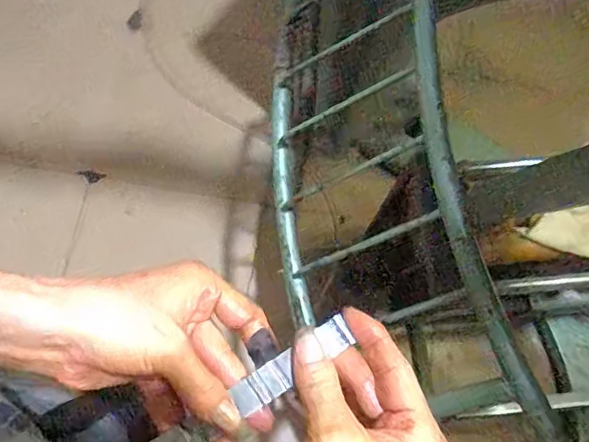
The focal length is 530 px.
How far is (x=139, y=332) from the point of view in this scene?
278 millimetres

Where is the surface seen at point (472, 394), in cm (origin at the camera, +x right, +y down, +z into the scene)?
(31.6, 30.7, 94.3)

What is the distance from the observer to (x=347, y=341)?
317 mm

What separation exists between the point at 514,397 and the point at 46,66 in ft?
5.265

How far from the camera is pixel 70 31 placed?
170.4cm

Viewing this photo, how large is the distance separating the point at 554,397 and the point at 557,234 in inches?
14.32

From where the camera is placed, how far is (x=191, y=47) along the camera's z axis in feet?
5.574

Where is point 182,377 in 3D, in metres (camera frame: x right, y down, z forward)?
(-0.061, 0.085, 0.288)

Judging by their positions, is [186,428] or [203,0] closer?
[186,428]

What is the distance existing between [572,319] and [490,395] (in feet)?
1.828

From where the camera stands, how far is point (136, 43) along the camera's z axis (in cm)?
170.8

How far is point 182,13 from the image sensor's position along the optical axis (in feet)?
5.585

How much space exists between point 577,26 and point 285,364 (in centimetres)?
47.7

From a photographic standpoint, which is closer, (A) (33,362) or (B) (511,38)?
(A) (33,362)

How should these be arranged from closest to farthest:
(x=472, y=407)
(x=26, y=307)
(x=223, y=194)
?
1. (x=26, y=307)
2. (x=472, y=407)
3. (x=223, y=194)

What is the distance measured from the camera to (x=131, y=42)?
1.707m

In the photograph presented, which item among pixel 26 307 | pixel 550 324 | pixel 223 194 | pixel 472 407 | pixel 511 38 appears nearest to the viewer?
pixel 26 307

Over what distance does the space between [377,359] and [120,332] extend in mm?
141

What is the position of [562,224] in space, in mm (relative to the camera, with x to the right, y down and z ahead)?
(397, 5, 789)

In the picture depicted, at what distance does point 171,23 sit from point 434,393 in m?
1.363

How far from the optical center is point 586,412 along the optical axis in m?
1.386

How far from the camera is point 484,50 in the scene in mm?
598
